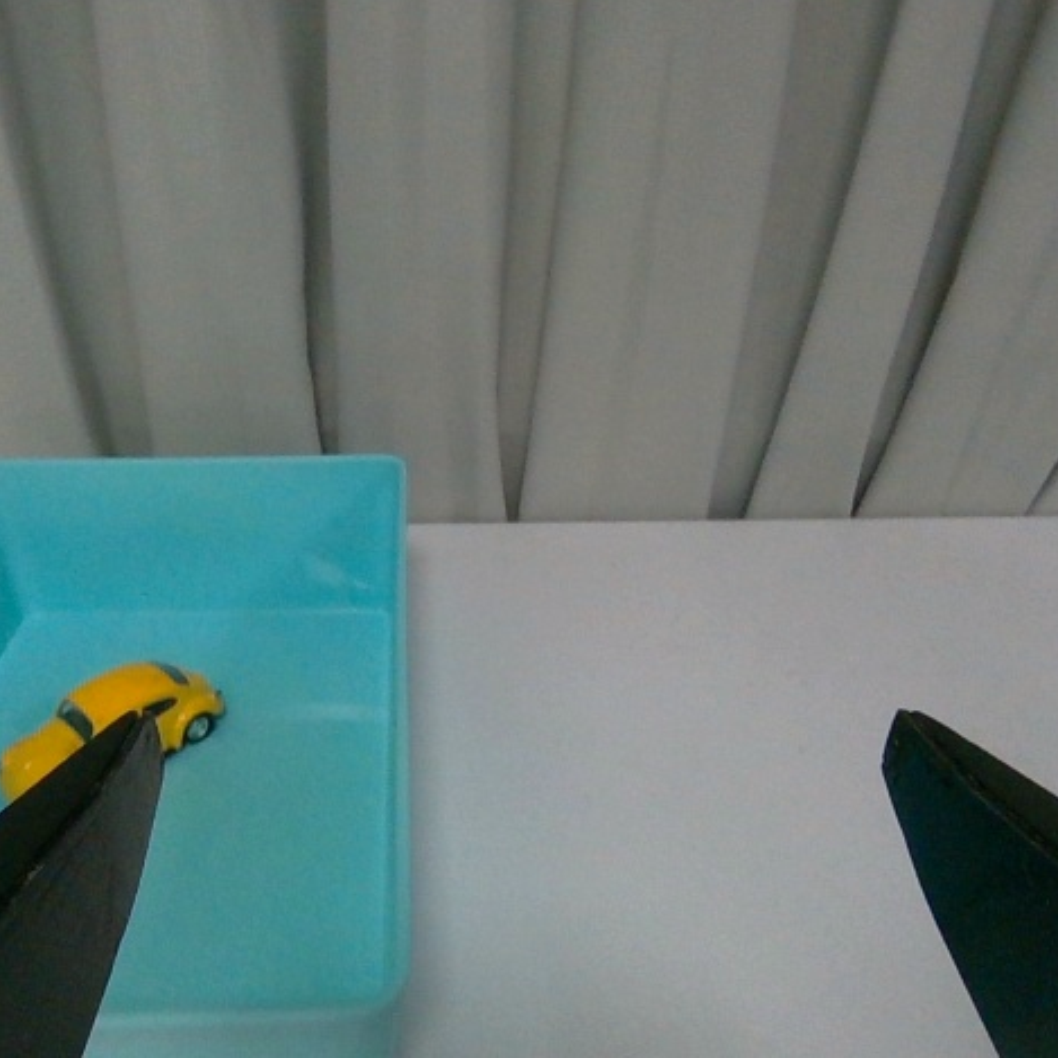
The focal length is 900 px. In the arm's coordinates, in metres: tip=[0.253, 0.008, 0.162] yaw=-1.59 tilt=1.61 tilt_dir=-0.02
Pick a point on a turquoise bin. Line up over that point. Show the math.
Turquoise bin: at (364, 655)
Where the gripper would land: below the picture
Offset right in the picture ≈ -0.039 m
Offset up in the picture ≈ 0.330 m
Picture right, in the arm's axes = (cos(yaw), sin(yaw)) = (cos(-1.59), sin(-1.59)) = (-0.019, -1.000)
Picture up, in the arm's axes = (-sin(yaw), cos(yaw)) = (1.000, -0.019)
Move = offset right × picture right + offset up × picture up = -0.039 × (-0.019, -1.000) + 0.330 × (1.000, -0.019) = (0.331, 0.033) m
New position = tip + move = (0.253, 0.008) + (0.331, 0.033) = (0.584, 0.041) m
Distance to move = √(0.331² + 0.033²) = 0.333 m
Lined up before the move (within 0.02 m)? 0.333 ≥ 0.02, so no
